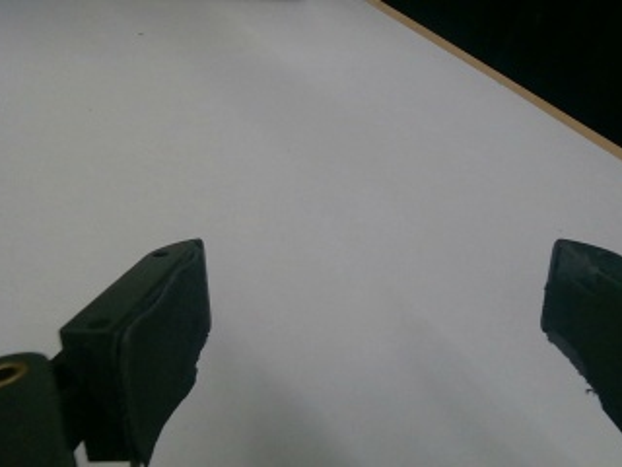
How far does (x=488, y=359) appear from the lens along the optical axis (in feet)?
0.542

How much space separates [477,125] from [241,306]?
0.251 meters

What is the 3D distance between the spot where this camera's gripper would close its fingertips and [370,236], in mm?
90

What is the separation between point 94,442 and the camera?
66 millimetres

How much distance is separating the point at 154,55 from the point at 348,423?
0.249 m

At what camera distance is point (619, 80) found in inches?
52.12

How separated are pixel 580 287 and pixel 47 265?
0.525ft

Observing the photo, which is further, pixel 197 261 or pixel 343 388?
pixel 343 388

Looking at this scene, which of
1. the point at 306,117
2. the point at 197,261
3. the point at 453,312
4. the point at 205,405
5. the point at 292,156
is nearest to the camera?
the point at 197,261

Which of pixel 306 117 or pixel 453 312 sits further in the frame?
pixel 306 117

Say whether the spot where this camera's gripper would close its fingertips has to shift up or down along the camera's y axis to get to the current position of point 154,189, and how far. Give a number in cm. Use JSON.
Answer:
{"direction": "up", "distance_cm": 2.6}

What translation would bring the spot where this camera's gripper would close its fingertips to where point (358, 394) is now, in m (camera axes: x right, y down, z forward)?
(-0.001, 0.048, 0.031)

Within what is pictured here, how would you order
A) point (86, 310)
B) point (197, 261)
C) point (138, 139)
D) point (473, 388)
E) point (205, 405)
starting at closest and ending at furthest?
1. point (86, 310)
2. point (197, 261)
3. point (205, 405)
4. point (473, 388)
5. point (138, 139)

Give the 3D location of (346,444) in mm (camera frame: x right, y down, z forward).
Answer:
(11, 65, 130)

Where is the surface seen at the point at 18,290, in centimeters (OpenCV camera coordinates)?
(-9.4, 1.8, 14.2)

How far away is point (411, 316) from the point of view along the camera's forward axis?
172mm

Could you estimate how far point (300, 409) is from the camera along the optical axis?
13.5cm

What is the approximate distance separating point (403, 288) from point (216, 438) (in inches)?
3.76

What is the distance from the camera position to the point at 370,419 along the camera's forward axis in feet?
0.450

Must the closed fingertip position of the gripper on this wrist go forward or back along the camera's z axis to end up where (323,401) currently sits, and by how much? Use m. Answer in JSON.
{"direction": "forward", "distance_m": 0.027}

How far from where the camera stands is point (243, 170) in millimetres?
214

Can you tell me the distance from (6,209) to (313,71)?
22.2cm

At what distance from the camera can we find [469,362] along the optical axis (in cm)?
16.2

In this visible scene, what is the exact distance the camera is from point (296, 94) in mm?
283

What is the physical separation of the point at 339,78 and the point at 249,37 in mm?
78

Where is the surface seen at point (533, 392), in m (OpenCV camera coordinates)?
(0.087, 0.062, 0.159)

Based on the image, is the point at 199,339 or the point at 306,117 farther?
the point at 306,117
